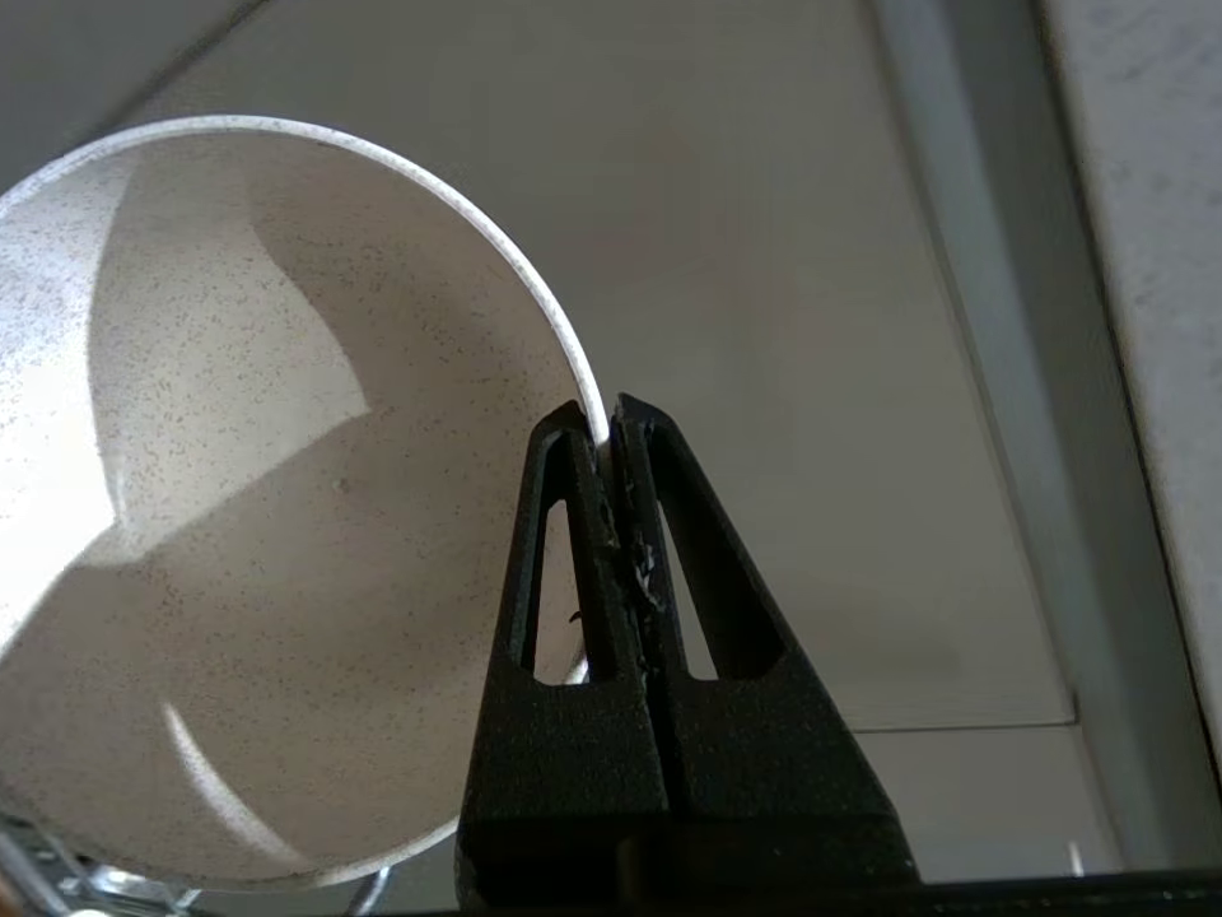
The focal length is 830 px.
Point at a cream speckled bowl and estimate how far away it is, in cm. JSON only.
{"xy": [222, 508], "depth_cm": 18.5}
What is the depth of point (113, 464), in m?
0.178
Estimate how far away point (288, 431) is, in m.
0.182
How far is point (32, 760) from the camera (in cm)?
14.8
